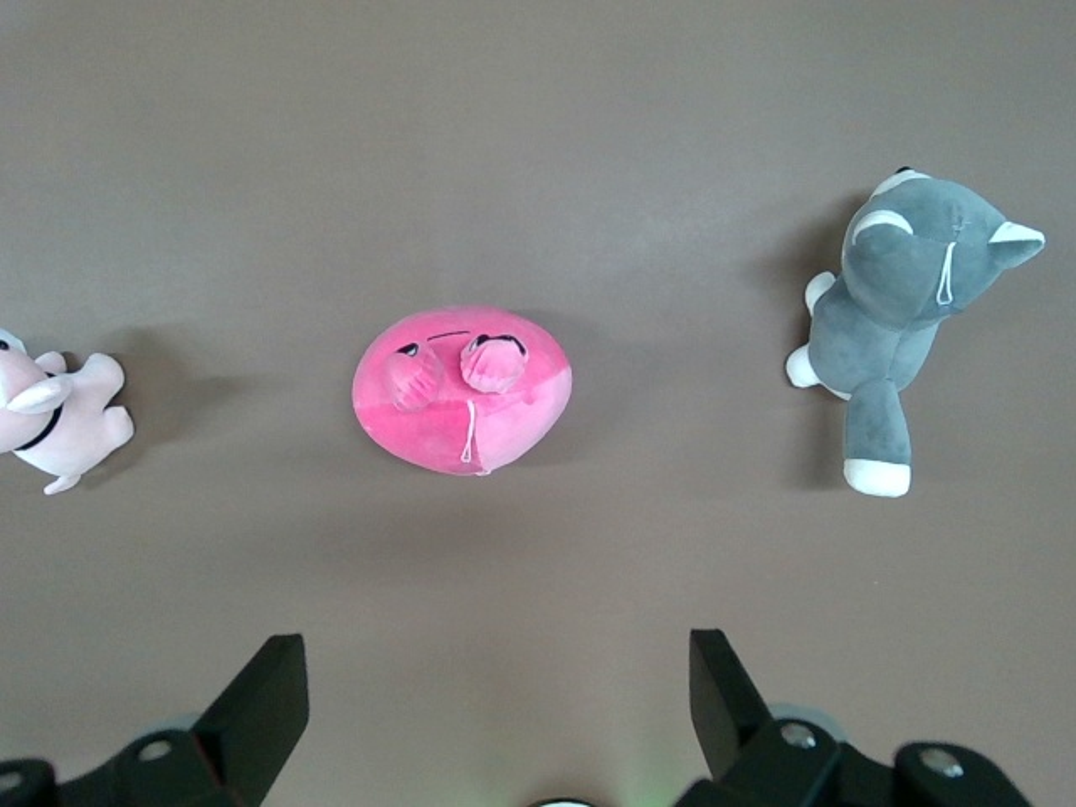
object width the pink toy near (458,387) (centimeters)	16.9
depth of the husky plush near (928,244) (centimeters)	48.1
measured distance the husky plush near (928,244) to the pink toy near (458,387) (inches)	14.5
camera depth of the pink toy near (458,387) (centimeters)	49.5
